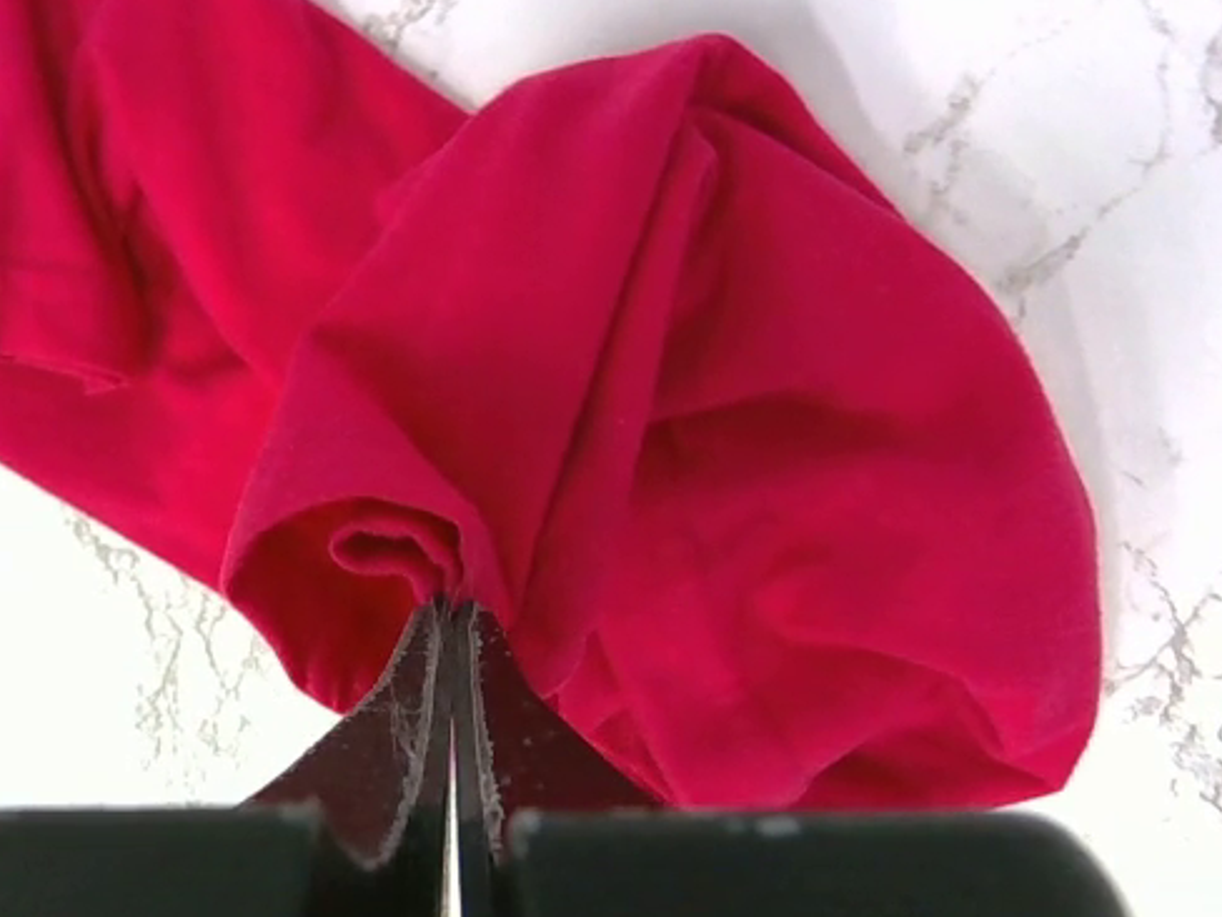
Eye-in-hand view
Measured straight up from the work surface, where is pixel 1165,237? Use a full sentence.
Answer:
Relative to the work surface, the height of pixel 1165,237 is 0.0 inches.
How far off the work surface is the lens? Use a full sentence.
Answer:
The lens's height over the work surface is 8.6 inches.
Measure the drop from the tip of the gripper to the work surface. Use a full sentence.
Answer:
The fingertips are 3.5 inches off the work surface.
